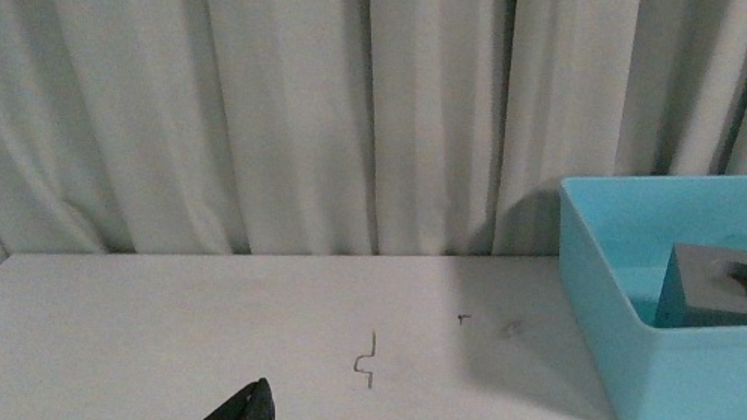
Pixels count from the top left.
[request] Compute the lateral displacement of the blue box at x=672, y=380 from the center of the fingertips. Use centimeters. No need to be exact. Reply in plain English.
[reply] Roughly 14 centimetres to the right.
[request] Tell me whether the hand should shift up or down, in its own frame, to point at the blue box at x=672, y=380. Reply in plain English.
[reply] Move down.
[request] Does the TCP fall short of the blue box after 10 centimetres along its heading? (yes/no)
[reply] yes
